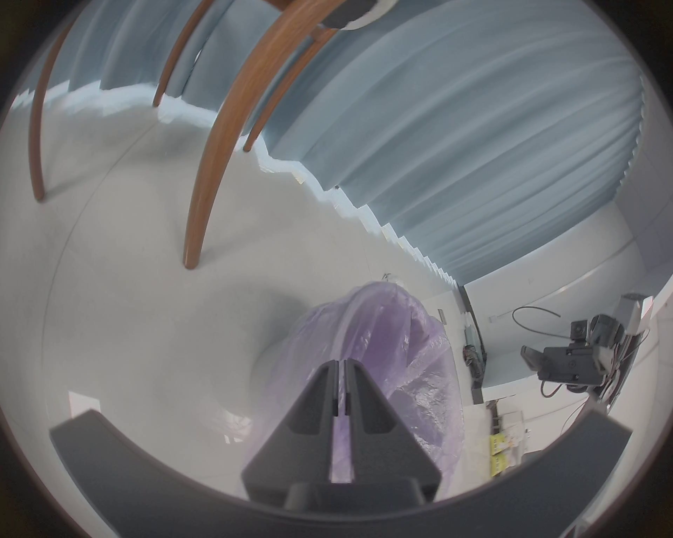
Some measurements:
(1) Need depth of the point at (203, 197) from the camera. Use centimetres. Use a full sentence.
Solution: By my estimate, the point at (203, 197) is 16.4 cm from the camera.
(2) Who's closer to the camera, the point at (386, 275) or the point at (221, 151)? Use a full sentence.
Solution: Of the point at (386, 275) and the point at (221, 151), the lower depth value goes to the point at (221, 151).
(3) Of the point at (388, 171) and the point at (492, 342), which sits deeper in the scene? Use a full sentence.
Solution: Of the point at (388, 171) and the point at (492, 342), the one sitting further away is the point at (492, 342).
(4) Would you say the point at (230, 147) or the point at (380, 119) is farther from the camera? Use a full sentence.
Solution: For the point at (230, 147) versus the point at (380, 119), the deeper object is the point at (380, 119).
(5) Taking depth into account, what's the distance between the point at (388, 171) and the point at (203, 197) (centimetres)? Use a full sentence.
Solution: The actual distance between the point at (388, 171) and the point at (203, 197) is close to 64.9 cm.
(6) Quick check: how far is the point at (386, 275) from the point at (492, 342) (centimetres)? Use a full sentence.
Solution: The Euclidean distance from the point at (386, 275) to the point at (492, 342) measures 237.5 cm.
(7) what's the real distance the point at (380, 119) to the point at (230, 147)
Use centimetres. Use a full sentence.
Solution: In the real scene, the point at (380, 119) and the point at (230, 147) are separated by 51.5 cm, point to point.
